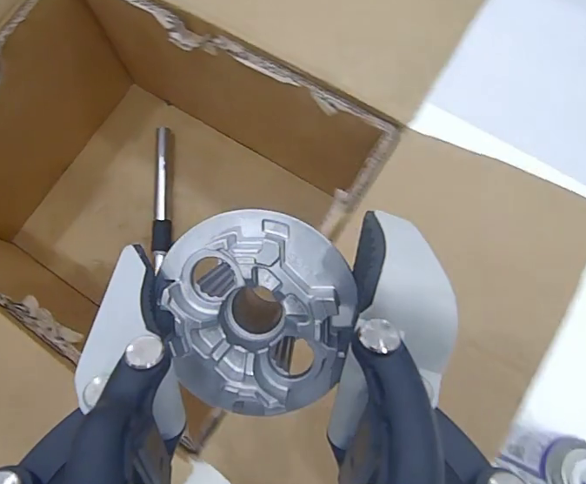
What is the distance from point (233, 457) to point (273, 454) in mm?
22

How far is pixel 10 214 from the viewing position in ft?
1.332

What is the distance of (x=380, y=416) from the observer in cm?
8.2

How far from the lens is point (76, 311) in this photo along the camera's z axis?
351mm

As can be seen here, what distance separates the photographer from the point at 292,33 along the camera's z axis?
29.9 cm

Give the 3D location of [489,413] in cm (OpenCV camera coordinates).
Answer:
(10.1, 9.1, 22.5)

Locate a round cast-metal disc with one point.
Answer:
[256, 311]

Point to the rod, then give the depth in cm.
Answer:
(163, 176), 42.8 cm

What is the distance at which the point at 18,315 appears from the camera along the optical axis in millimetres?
266

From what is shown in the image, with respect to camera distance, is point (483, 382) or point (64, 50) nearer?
point (483, 382)

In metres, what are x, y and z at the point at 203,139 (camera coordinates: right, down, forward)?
(-0.100, -0.104, 0.450)

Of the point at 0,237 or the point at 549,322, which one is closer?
the point at 549,322

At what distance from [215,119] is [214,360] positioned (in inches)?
13.72

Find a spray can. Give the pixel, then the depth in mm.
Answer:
(556, 459), 293 mm

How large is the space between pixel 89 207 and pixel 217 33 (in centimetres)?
23.5

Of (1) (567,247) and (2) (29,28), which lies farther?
(2) (29,28)

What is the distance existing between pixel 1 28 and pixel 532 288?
1.365 feet

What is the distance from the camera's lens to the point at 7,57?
1.068 feet

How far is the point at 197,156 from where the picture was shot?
1.463 ft

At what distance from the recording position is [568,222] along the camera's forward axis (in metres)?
0.247
